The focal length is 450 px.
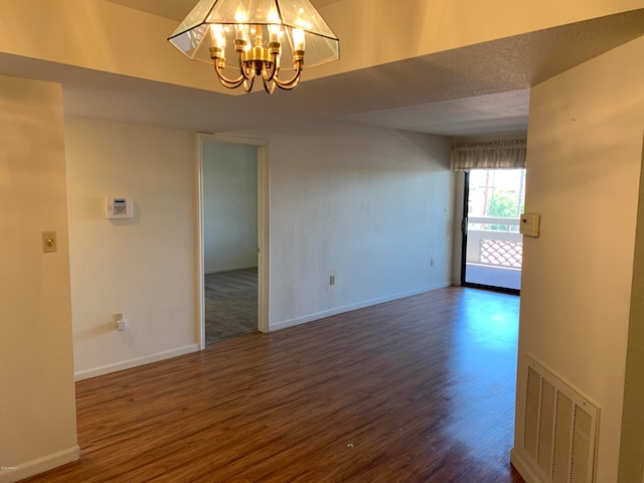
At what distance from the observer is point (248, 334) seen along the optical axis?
16.0 feet

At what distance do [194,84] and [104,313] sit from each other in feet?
7.40

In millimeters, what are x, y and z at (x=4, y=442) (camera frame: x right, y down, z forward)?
(-1679, 1062, 2357)

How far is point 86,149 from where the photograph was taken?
3.53m

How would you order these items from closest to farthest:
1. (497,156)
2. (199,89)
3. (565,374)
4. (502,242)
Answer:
(565,374)
(199,89)
(497,156)
(502,242)

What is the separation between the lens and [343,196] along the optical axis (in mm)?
5637

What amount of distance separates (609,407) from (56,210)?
2.79m

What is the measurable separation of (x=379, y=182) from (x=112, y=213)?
3580mm

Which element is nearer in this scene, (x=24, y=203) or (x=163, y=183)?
(x=24, y=203)

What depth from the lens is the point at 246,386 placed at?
141 inches

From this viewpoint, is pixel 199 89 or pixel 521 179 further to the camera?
pixel 521 179

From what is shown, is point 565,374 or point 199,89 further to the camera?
point 199,89

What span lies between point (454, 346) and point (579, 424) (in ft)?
8.81

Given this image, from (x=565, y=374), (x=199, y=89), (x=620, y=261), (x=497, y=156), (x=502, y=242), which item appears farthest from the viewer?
(x=502, y=242)

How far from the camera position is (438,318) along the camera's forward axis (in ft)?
18.4

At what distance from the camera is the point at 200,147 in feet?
13.9

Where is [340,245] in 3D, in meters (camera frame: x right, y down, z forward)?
(0.24, 0.04, 5.66)

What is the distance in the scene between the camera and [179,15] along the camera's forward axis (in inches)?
90.7

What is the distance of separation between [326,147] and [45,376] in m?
3.80

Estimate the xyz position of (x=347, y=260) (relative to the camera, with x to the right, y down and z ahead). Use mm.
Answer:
(332, 241, 5766)

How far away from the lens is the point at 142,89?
8.09 ft

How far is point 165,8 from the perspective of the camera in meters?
2.21

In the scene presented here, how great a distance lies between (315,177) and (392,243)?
1781mm
